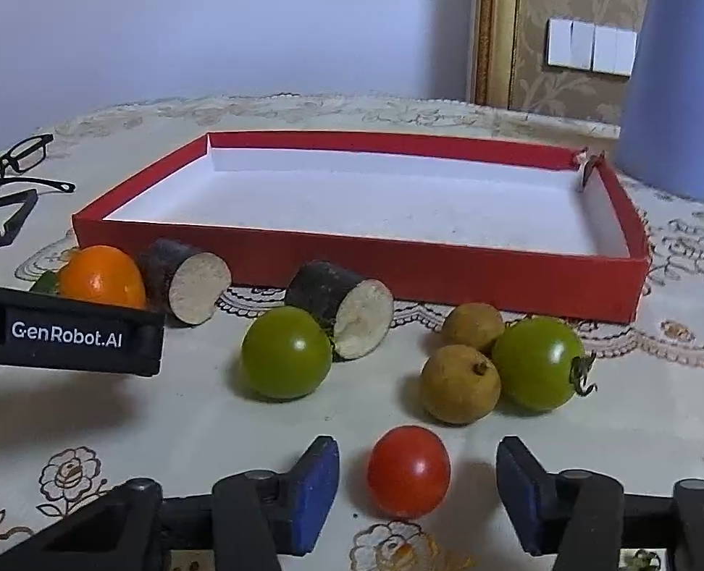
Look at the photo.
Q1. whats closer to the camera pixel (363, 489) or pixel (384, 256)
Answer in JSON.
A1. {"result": "pixel (363, 489)"}

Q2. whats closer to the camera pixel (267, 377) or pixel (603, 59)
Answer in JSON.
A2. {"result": "pixel (267, 377)"}

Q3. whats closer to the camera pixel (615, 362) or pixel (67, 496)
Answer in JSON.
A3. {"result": "pixel (67, 496)"}

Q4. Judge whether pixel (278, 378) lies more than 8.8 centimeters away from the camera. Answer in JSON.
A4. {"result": true}

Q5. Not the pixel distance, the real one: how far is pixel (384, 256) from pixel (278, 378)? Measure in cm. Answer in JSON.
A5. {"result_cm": 8.4}

